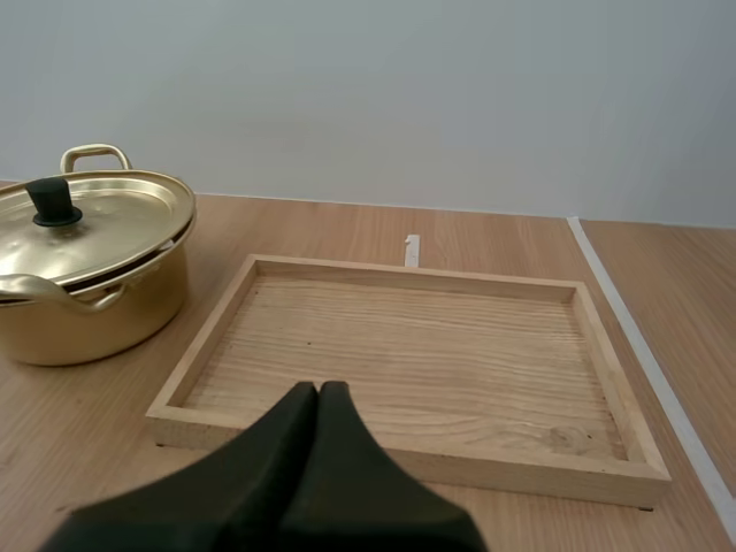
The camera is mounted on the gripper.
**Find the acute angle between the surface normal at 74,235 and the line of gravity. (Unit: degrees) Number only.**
6

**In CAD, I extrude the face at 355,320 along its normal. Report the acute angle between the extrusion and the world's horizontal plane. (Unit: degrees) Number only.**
90

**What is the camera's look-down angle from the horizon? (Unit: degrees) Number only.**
35

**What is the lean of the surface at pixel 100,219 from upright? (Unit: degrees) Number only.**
84

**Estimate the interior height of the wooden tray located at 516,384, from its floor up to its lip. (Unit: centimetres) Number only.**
1.6

